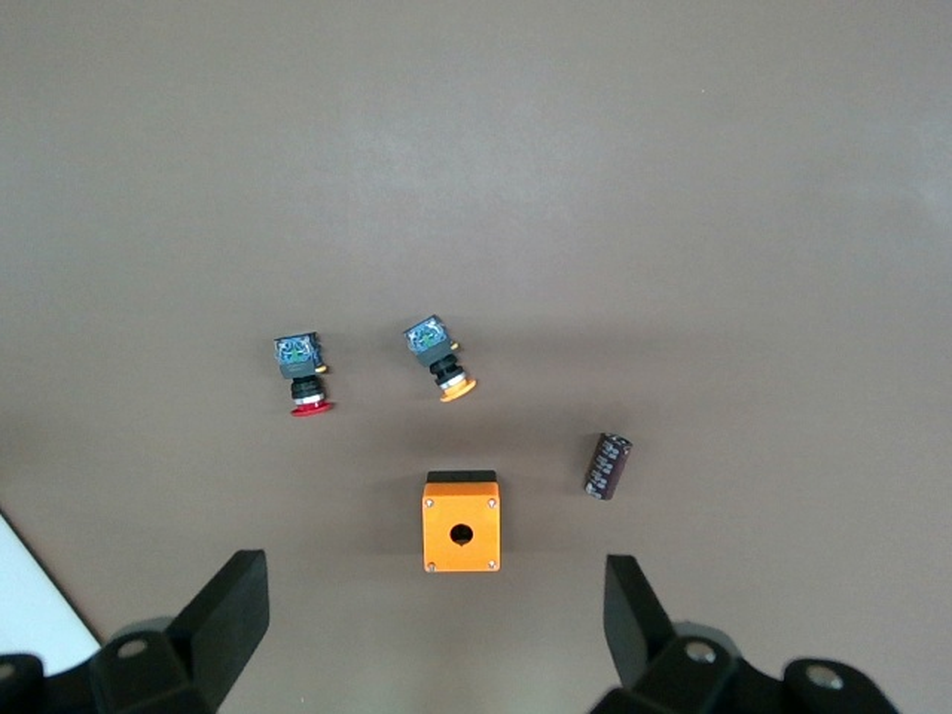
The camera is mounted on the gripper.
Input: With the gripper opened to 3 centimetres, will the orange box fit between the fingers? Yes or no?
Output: No
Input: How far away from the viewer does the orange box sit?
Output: Looks like 54.4 centimetres.
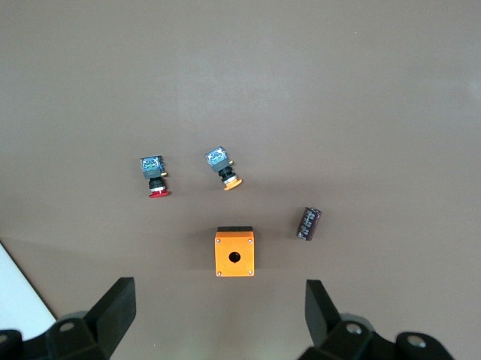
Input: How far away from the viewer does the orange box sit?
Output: Looks like 54.0 centimetres.
